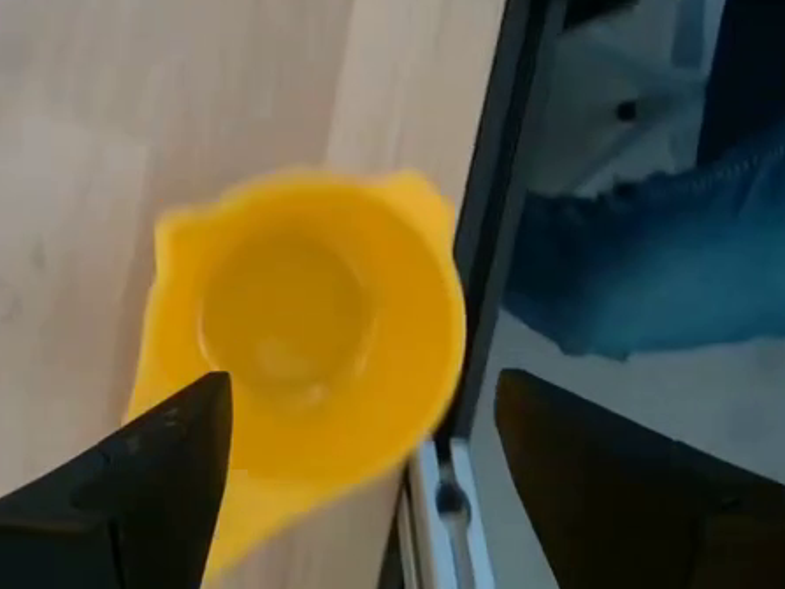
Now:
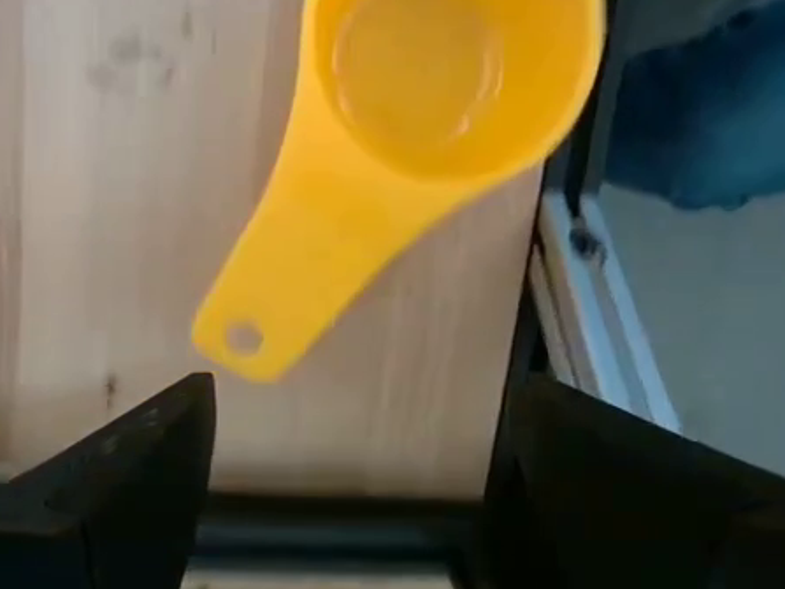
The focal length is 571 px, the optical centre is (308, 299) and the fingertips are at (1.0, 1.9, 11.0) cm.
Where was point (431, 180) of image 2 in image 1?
[287, 484]
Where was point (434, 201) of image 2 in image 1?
[291, 504]
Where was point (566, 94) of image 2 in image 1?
[436, 386]
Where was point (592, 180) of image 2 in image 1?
[463, 426]
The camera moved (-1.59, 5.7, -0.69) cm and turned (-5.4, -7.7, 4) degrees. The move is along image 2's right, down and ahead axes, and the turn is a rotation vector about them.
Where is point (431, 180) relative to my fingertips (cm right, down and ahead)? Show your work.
In image 1: (287, 484)
Lens distortion: small
Corrected for the turn = (287, 484) rotated by (5.4, 7.7, -4) degrees = (374, 425)
Parallax in y = 425 - 180 = 245 px
Pixels from centre = 425 - 299 = 126 px
Depth = (focal length × move down - pixels from centre × move ahead) / parallax = (571 × 5.7 - 126 × (-0.69)) / 245 = (3254.7 - (-86.94)) / 245 = 3341.64 / 245 = 13.6 cm
Right of the camera = (x - centre x) × depth / focal length = (431 - 308) × 13.6 / 571 = 2.9 cm
Down from the camera = (y - centre y) × depth / focal length = (180 - 299) × 13.6 / 571 = -2.8 cm
Offset = (right, down, depth) - fingertips = (2.9, -2.8, 13.6) - (1.0, 1.9, 11.0) = (1.9, -4.7, 2.6) cm
Between the fingers? no
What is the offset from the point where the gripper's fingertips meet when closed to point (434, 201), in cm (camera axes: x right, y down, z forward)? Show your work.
In image 1: (291, 504)
Lens distortion: small
Corrected for the turn = (291, 504) rotated by (5.4, 7.7, -4) degrees = (380, 444)
Parallax in y = 444 - 201 = 243 px
Pixels from centre = 444 - 299 = 145 px
Depth = (focal length × move down - pixels from centre × move ahead) / parallax = (571 × 5.7 - 145 × (-0.69)) / 243 = (3254.7 - (-100.05)) / 243 = 3354.75 / 243 = 13.8 cm
Right of the camera = (x - centre x) × depth / focal length = (434 - 308) × 13.8 / 571 = 3.0 cm
Down from the camera = (y - centre y) × depth / focal length = (201 - 299) × 13.8 / 571 = -2.4 cm
Offset = (right, down, depth) - fingertips = (3.0, -2.4, 13.8) - (1.0, 1.9, 11.0) = (2.0, -4.3, 2.8) cm
Between the fingers? no
